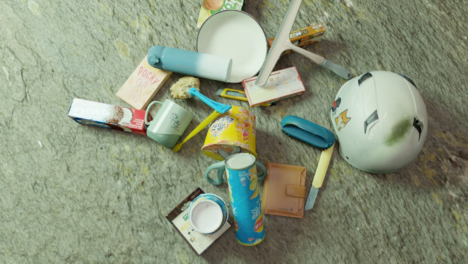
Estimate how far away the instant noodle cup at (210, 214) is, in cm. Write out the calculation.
Edges: (208, 193), (208, 234)
True span across the line of sight ~ 9.3 cm
Apparent span = 234 - 193 = 41 px
Focal length ~ 340 px
Distance from the camera = focal length * true span / apparent span = 340 * 9.3 / 41 = 77.1 cm
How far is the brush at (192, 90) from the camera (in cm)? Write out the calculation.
Edges: (170, 87), (231, 107)
True span across the line of sight ~ 15.9 cm
Apparent span = sqrt((231 - 170)**2 + (107 - 87)**2) = 64 px
Distance from the camera = focal length * true span / apparent span = 340 * 15.9 / 64 = 84.5 cm
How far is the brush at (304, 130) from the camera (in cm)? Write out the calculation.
Edges: (281, 120), (334, 143)
True span across the line of sight ~ 14.6 cm
Apparent span = sqrt((334 - 281)**2 + (143 - 120)**2) = 58 px
Distance from the camera = focal length * true span / apparent span = 340 * 14.6 / 58 = 85.6 cm
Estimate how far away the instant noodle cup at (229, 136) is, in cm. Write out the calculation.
Edges: (201, 149), (256, 149)
True span across the line of sight ~ 13.8 cm
Apparent span = 256 - 201 = 55 px
Distance from the camera = focal length * true span / apparent span = 340 * 13.8 / 55 = 85.3 cm
